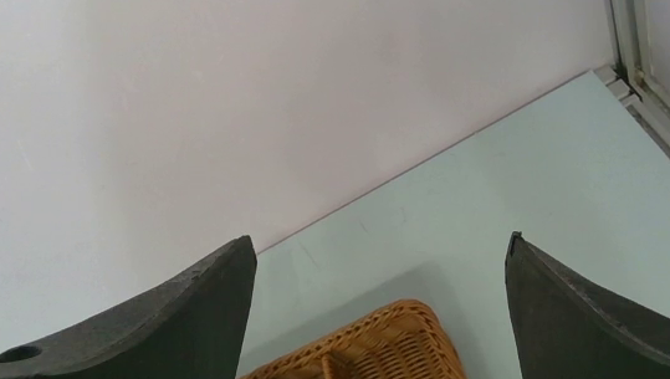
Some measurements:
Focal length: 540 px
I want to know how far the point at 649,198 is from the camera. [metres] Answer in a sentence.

The estimated depth of the point at 649,198 from the camera is 0.516 metres.

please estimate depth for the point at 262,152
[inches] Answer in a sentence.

In this image, the depth of the point at 262,152 is roughly 24.8 inches.

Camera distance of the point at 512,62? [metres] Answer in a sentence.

Looking through the camera, the point at 512,62 is about 0.609 metres away.

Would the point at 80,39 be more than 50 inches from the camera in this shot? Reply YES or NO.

NO

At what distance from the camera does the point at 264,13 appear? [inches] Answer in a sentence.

The distance between the lens and the point at 264,13 is 20.0 inches.

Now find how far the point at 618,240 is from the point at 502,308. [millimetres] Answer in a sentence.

The vector from the point at 502,308 to the point at 618,240 has a length of 135 millimetres.

